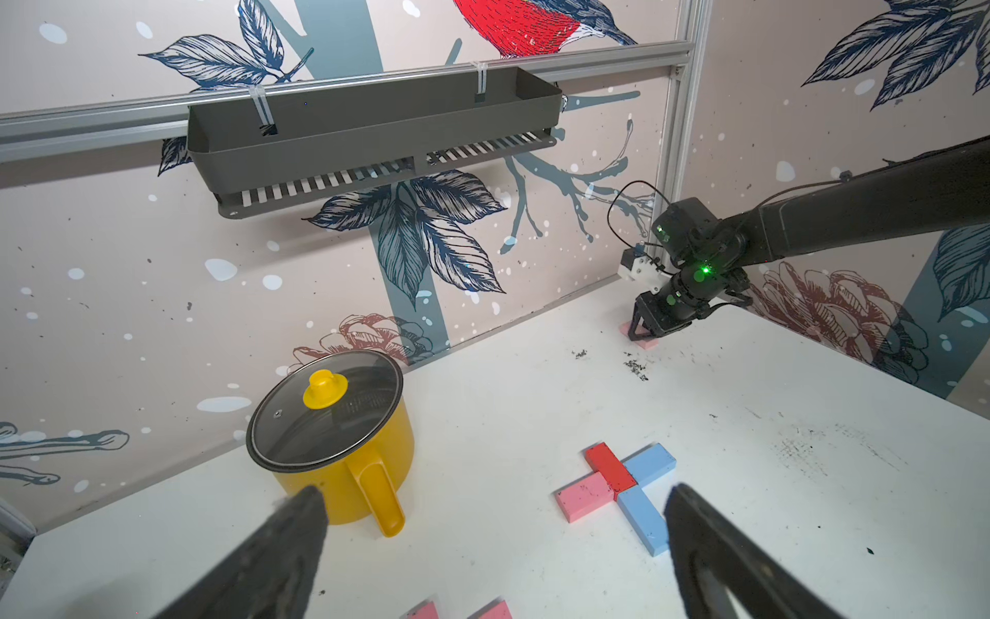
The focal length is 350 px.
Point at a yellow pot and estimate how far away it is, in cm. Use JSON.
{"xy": [328, 428], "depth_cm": 36.9}
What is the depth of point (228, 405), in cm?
53.9
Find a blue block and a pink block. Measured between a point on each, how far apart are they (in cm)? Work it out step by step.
Blue block: at (647, 523), depth ~ 37.0 cm
Pink block: at (589, 493), depth ~ 40.2 cm
Difference in the image plane ~ 5.5 cm
Depth difference = 40.2 - 37.0 = 3.2 cm
Total distance = sqrt(difference in the image plane**2 + depth difference**2) = sqrt(5.5**2 + 3.2**2) = 6.4 cm
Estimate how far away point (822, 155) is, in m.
0.539
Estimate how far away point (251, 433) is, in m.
0.381
